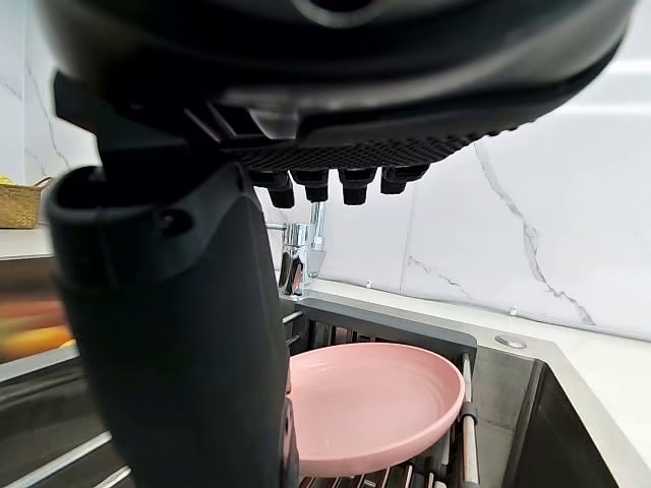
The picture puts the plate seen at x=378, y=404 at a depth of two hundred sixty-three millimetres.
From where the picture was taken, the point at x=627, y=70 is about three hundred eighty-two millimetres away.
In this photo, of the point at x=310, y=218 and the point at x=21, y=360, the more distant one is the point at x=310, y=218.
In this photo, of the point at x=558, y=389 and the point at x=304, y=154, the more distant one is the point at x=558, y=389.
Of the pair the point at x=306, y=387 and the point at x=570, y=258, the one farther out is the point at x=570, y=258.
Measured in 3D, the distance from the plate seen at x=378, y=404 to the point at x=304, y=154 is two hundred fifty-one millimetres.
